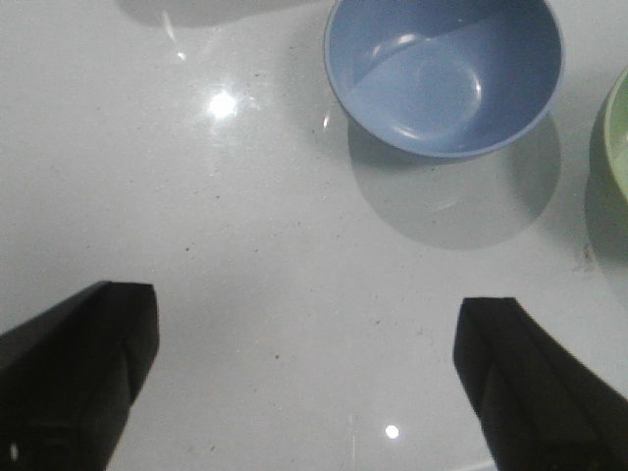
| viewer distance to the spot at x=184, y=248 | 30.8cm |
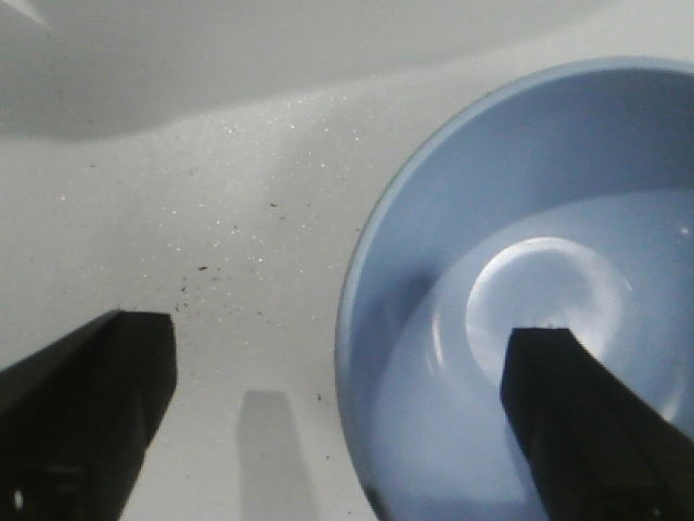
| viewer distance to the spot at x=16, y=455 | 6.7cm |
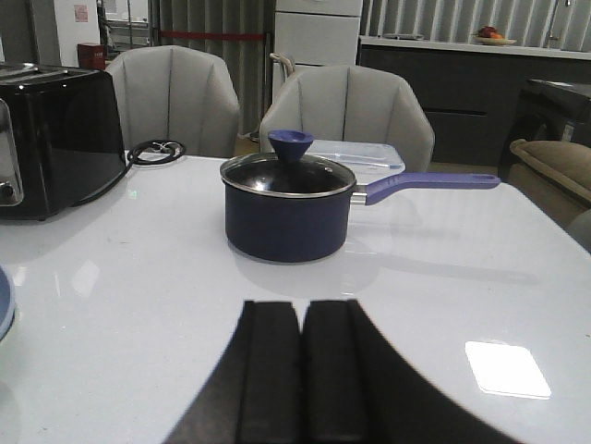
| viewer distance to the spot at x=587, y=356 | 42.5cm |
